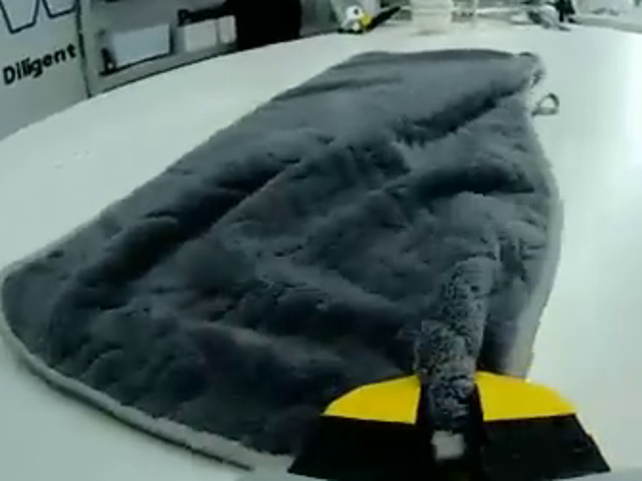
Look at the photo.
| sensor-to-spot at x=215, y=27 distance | 223.0cm |
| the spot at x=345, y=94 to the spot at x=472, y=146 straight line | 20.9cm |
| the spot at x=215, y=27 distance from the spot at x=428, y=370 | 260.0cm |
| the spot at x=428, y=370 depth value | 10.9cm |
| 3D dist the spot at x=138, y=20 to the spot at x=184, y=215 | 267.6cm |
